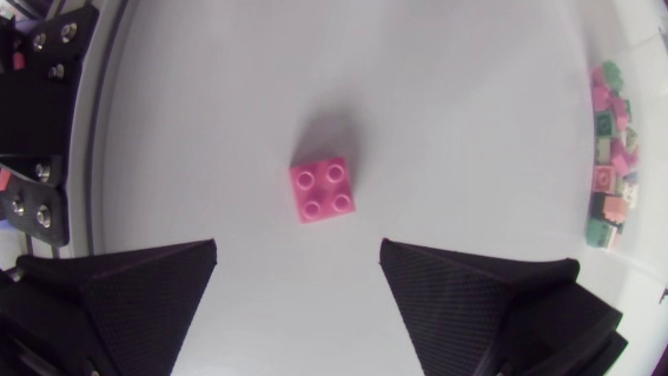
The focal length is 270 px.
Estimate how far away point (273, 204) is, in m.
0.162
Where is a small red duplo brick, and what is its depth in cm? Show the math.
Location: (321, 183)
Edge pixels: (295, 196), (350, 184)
Span in pixels = sqrt((350 - 295)^2 + (196 - 184)^2) = 56 px
Actual span ≈ 3.0 cm
Depth = focal length * actual span / span in pixels = 270 * 3.0 / 56 = 14.5 cm
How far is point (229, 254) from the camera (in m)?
0.163
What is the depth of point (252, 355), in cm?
16.8
